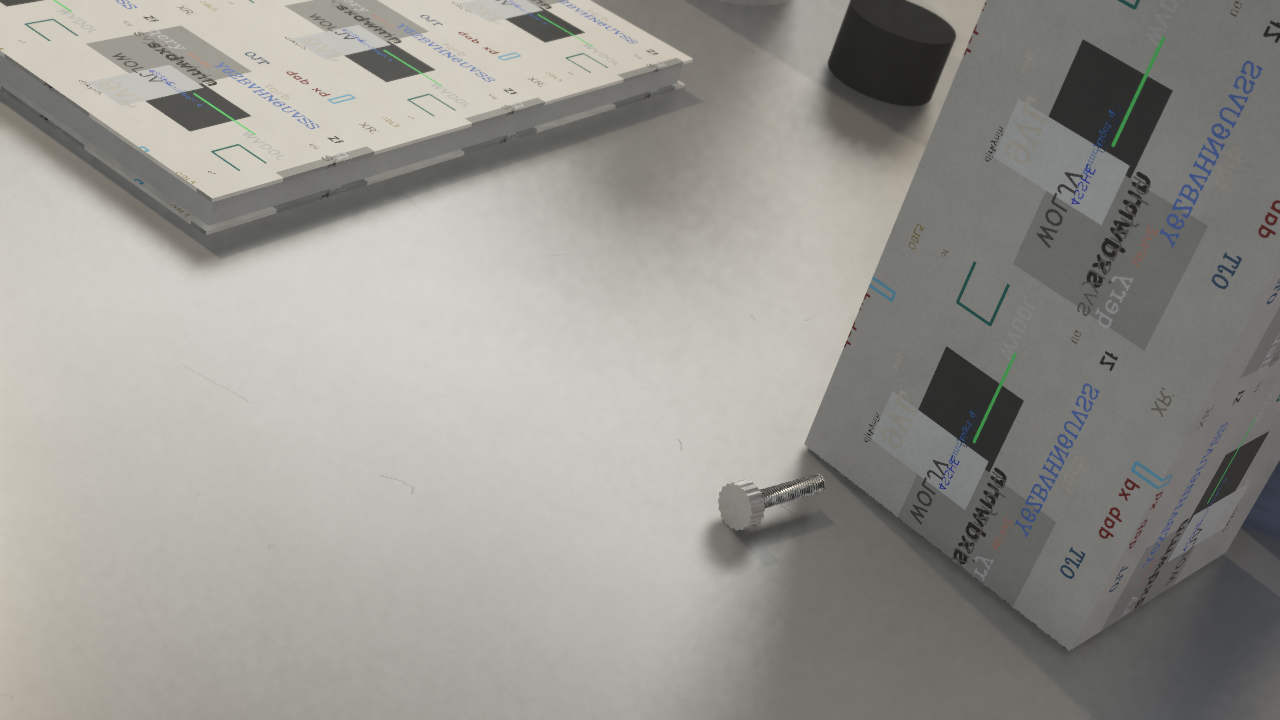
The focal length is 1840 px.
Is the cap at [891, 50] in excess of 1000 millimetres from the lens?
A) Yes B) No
B)
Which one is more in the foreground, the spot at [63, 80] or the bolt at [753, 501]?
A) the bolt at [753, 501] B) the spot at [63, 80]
A)
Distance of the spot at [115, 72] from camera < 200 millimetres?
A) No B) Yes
A)
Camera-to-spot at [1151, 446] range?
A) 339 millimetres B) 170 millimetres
A)
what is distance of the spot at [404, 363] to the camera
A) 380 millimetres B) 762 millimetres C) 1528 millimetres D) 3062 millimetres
A)
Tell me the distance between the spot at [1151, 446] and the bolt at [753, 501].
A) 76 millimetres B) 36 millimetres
A)
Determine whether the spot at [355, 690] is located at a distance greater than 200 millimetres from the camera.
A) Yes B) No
A)
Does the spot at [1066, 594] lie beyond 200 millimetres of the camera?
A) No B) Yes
B)
